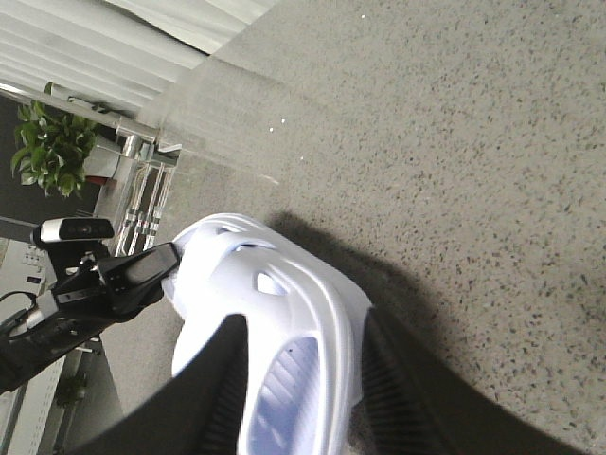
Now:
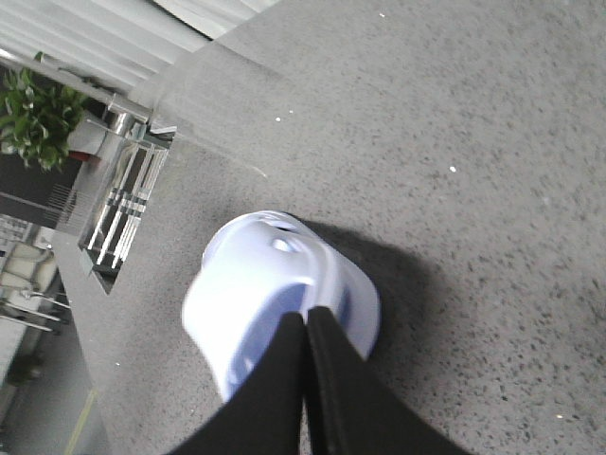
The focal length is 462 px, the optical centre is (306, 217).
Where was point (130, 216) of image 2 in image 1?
[147, 235]
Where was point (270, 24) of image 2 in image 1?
[260, 34]
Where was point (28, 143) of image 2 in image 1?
[46, 173]
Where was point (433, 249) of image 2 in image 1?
[422, 252]
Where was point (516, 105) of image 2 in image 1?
[495, 97]
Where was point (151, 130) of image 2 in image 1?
[159, 149]
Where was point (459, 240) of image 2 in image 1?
[447, 241]
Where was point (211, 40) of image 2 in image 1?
[208, 55]
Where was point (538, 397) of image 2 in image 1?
[533, 405]
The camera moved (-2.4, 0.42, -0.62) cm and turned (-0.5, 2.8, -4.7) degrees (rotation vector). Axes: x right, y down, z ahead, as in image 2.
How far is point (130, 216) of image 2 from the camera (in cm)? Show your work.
In image 1: (147, 235)
Lens distortion: small
With the camera's turn undone = (147, 235) rotated by (0.5, -2.8, 4.7) degrees = (121, 217)
Shift in x = 121 − 130 = -9 px, too small to triangulate
Depth ≈ 101.1 cm
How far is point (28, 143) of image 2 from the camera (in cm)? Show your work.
In image 1: (46, 173)
Lens distortion: small
With the camera's turn undone = (46, 173) rotated by (0.5, -2.8, 4.7) degrees = (20, 145)
Shift in x = 20 − 28 = -8 px, too small to triangulate
Depth ≈ 156.3 cm
